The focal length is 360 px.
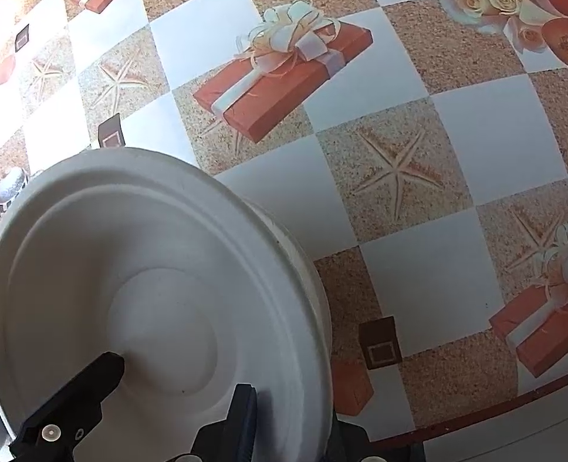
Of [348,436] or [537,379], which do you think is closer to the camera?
[348,436]

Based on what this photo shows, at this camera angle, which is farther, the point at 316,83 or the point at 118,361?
the point at 316,83

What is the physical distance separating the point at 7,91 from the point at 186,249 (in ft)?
0.896

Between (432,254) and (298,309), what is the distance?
0.400ft

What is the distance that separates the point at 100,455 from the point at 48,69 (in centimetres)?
27.2

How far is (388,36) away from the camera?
0.176m

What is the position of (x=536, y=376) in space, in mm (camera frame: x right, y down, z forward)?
(143, 74, 156)

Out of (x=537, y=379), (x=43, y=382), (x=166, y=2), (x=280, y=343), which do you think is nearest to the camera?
(x=280, y=343)

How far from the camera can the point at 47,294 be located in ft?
0.382

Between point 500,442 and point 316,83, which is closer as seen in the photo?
point 316,83

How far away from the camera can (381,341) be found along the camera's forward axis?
178 millimetres

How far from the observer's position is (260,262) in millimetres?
77

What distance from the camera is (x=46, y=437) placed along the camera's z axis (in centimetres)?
8.2

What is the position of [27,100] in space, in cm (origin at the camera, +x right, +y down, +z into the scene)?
(-20.2, -11.8, 22.7)

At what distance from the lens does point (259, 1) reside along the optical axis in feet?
0.619

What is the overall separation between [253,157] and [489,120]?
12.8 centimetres

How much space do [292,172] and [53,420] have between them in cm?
15.5

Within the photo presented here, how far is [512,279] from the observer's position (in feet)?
0.535

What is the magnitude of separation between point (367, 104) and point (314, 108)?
0.028 meters

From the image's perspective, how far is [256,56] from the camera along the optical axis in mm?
190

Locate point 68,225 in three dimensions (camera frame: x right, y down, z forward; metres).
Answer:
(-0.072, -0.005, 0.107)

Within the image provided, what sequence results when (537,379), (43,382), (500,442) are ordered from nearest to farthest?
(43,382) < (537,379) < (500,442)

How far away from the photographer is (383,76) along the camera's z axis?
17.7 cm
